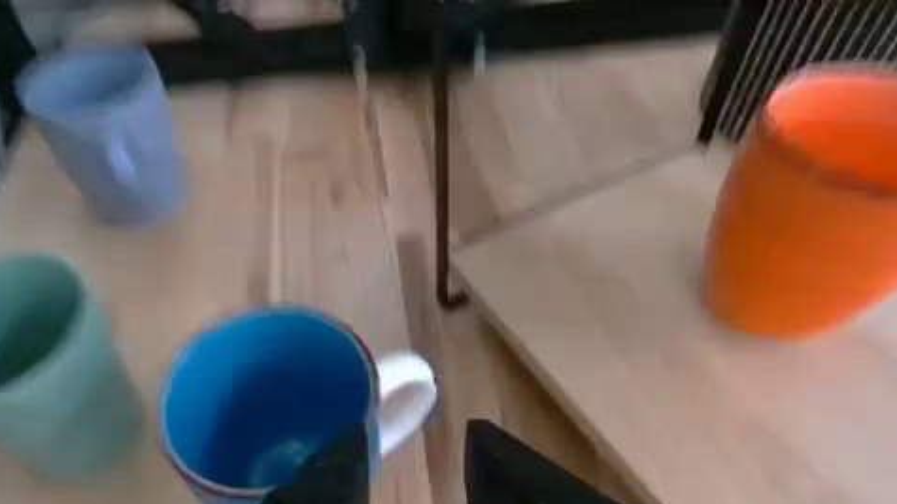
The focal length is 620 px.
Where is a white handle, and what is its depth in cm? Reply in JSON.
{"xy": [405, 370], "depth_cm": 26.7}
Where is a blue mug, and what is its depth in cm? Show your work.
Pixel: (280, 380)
Edges: (164, 441), (416, 356)
Apparent size = sqrt((416 - 164)^2 + (441 - 356)^2) = 266 px
Real size ≈ 11.1 cm
Distance from the camera = focal length * real size / apparent size = 620 * 11.1 / 266 = 25.9 cm
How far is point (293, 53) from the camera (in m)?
0.559
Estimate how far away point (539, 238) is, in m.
0.359
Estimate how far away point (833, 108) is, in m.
0.267
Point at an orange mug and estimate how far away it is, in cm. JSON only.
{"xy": [837, 197], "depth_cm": 23.2}
